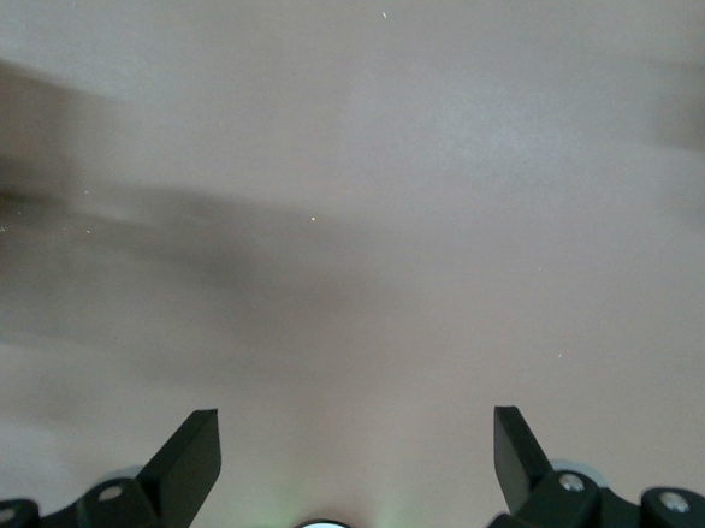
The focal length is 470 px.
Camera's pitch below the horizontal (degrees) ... 76
